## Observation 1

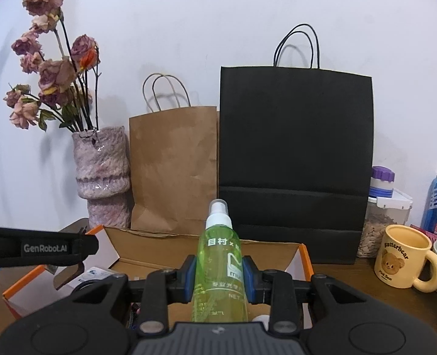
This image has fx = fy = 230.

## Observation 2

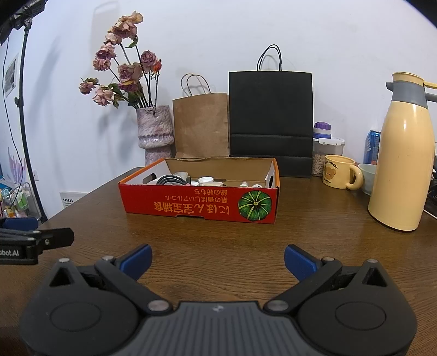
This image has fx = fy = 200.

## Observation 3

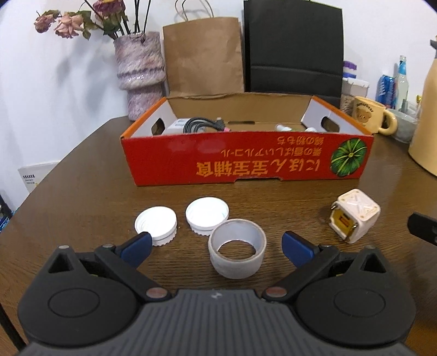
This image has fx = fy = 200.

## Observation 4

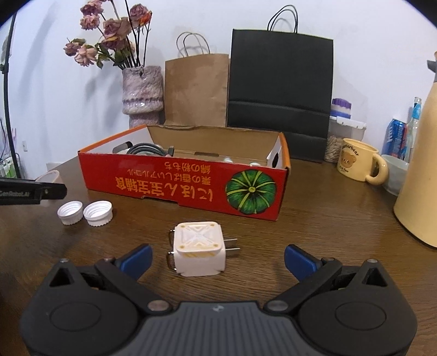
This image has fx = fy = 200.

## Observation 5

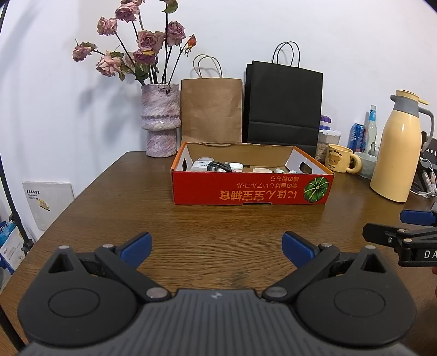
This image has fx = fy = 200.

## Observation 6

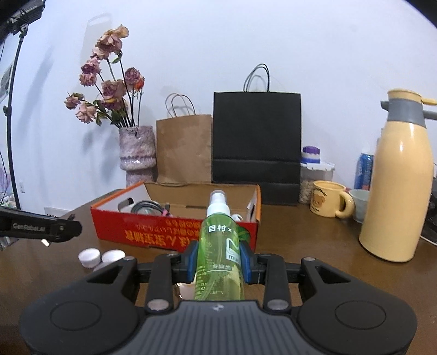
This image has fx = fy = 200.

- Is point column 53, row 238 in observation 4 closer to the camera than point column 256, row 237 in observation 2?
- Yes
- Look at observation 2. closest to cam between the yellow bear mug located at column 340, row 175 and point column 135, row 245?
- Point column 135, row 245
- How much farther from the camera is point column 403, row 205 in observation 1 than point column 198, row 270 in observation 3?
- 140 mm
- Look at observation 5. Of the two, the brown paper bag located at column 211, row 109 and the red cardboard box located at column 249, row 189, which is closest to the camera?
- The red cardboard box
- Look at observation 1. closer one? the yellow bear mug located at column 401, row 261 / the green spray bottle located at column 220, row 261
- The green spray bottle
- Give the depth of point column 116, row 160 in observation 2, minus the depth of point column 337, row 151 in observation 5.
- 286 mm
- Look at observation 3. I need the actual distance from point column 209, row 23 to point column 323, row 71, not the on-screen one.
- 318 mm
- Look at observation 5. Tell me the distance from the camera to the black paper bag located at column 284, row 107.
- 606 mm
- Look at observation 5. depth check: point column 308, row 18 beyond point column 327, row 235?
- Yes
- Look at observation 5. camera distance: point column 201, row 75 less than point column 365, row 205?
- No
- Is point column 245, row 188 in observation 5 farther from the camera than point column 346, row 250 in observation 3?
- Yes
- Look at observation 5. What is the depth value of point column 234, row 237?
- 308 mm
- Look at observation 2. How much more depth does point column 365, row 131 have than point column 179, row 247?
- 270 mm
